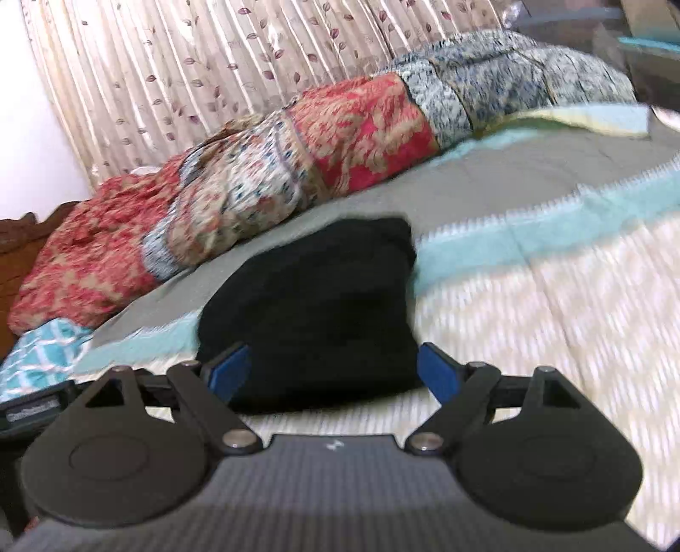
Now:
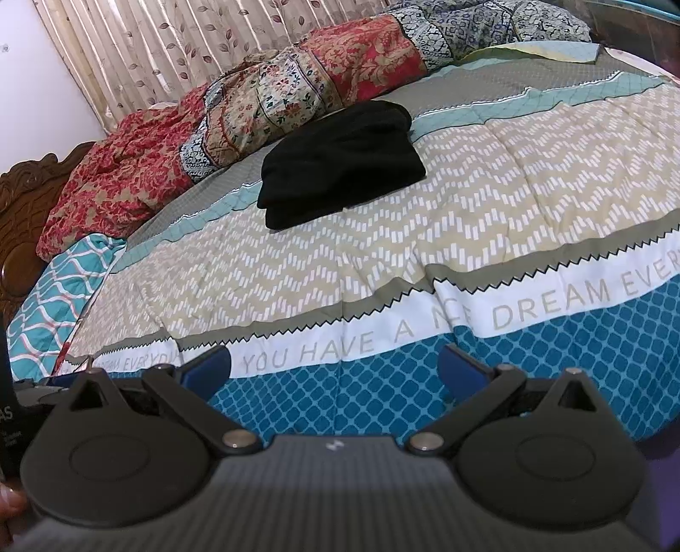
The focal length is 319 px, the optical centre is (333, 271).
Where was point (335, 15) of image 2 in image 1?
[334, 72]
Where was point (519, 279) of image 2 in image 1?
out of view
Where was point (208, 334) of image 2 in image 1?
hidden
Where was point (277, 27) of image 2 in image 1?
[269, 85]
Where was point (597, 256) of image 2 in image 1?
out of view
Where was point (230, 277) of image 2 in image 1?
hidden
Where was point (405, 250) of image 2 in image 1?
hidden
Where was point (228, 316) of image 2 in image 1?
hidden
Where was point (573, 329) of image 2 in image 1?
out of view
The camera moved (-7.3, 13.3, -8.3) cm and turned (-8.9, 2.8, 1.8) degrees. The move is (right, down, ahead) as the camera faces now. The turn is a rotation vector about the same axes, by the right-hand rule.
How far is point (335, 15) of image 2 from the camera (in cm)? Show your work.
Same point in image 1: (334, 72)
Lens distortion: too large to triangulate
Depth by eye ≈ 97.9 cm
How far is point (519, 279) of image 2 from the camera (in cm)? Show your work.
Same point in image 1: out of view, so can't triangulate
Depth by eye ≈ 19.8 cm
